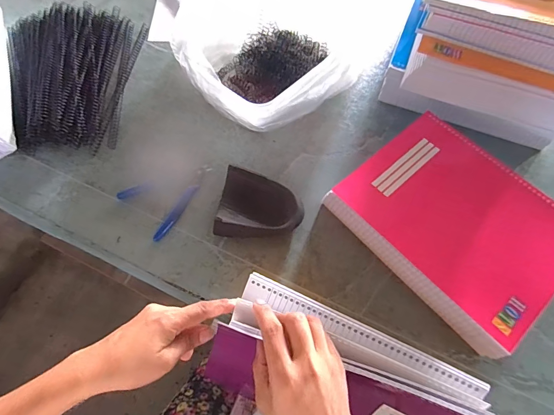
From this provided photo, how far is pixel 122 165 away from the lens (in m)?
0.478

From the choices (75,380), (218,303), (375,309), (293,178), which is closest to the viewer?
(75,380)

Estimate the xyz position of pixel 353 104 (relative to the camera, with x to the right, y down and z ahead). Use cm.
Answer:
(11.9, -16.3, 56.5)

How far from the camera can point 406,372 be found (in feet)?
1.137

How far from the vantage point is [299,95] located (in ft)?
1.542

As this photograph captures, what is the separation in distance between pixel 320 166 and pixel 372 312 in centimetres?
20.8

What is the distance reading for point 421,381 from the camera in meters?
0.343

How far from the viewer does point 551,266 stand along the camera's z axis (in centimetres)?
41.6

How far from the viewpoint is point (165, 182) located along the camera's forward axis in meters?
0.468

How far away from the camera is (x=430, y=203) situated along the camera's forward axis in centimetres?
44.9

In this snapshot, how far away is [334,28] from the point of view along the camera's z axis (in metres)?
0.596

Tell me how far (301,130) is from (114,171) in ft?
0.906

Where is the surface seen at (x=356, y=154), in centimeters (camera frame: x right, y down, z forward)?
(11.5, -7.7, 52.0)

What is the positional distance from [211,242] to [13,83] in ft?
1.329

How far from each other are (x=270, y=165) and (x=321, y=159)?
75 millimetres

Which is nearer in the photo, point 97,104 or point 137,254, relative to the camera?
point 137,254

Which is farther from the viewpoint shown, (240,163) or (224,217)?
(240,163)

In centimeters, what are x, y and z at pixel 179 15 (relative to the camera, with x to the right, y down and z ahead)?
(-15.8, -31.1, 55.6)

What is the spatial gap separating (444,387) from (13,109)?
636 mm

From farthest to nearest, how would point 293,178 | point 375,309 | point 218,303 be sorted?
point 293,178 → point 375,309 → point 218,303

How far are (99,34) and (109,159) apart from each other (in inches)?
9.80

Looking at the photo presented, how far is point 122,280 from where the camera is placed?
0.996m

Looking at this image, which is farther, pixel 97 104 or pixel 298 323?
pixel 97 104
